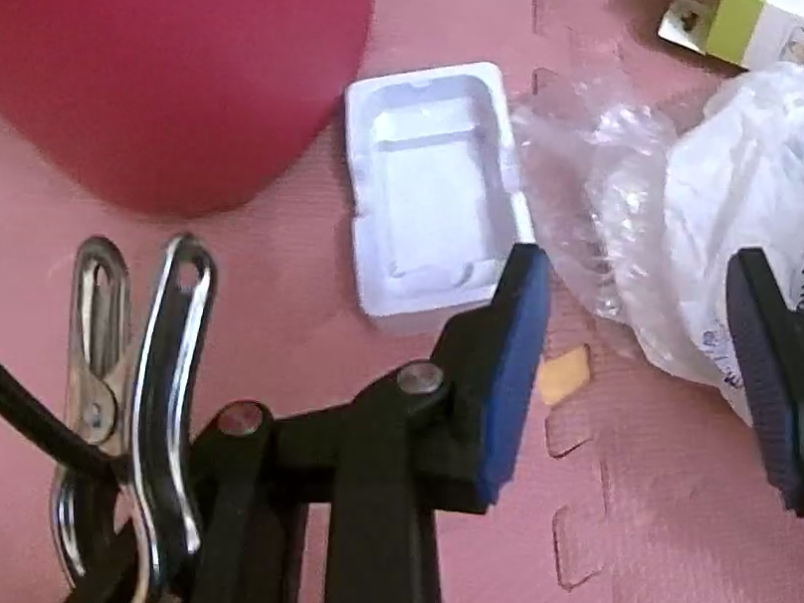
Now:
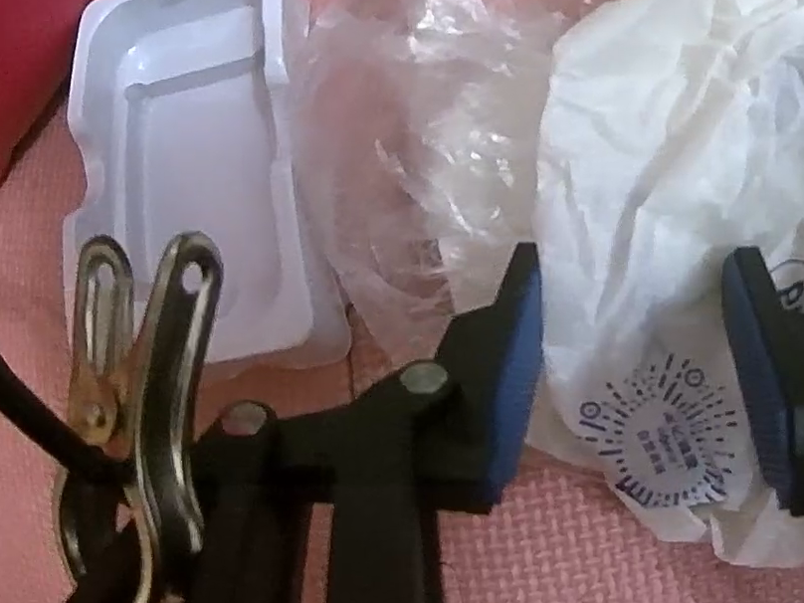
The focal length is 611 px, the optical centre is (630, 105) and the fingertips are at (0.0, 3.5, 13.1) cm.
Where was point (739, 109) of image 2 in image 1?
[764, 170]
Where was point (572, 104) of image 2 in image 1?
[679, 180]
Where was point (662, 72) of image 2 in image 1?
[720, 161]
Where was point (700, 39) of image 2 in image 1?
[737, 142]
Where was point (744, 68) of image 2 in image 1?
[762, 150]
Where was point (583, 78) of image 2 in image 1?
[682, 166]
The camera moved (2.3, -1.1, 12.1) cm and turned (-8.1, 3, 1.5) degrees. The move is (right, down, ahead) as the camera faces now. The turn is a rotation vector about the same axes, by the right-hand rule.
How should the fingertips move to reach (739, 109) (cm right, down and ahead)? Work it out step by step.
Match in image 1: (764, 170)
Lens distortion: too large to triangulate
Depth by eye ≈ 11.3 cm
Right of the camera = (x - centre x) × depth / focal length = (739 - 630) × 11.3 / 611 = 2.0 cm
Down from the camera = (y - centre y) × depth / focal length = (109 - 105) × 11.3 / 611 = 0.1 cm
Offset = (right, down, depth) - fingertips = (2.0, 0.1, 11.3) - (0.0, 3.5, 13.1) = (2.0, -3.4, -1.8) cm
If I closed now, would that point be between the fingertips? no
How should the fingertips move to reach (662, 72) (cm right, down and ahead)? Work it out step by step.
Match in image 1: (720, 161)
Lens distortion: too large to triangulate
Depth by eye ≈ 11.6 cm
Right of the camera = (x - centre x) × depth / focal length = (662 - 630) × 11.6 / 611 = 0.6 cm
Down from the camera = (y - centre y) × depth / focal length = (72 - 105) × 11.6 / 611 = -0.6 cm
Offset = (right, down, depth) - fingertips = (0.6, -0.6, 11.6) - (0.0, 3.5, 13.1) = (0.6, -4.1, -1.5) cm
If I closed now, would that point be between the fingertips? no
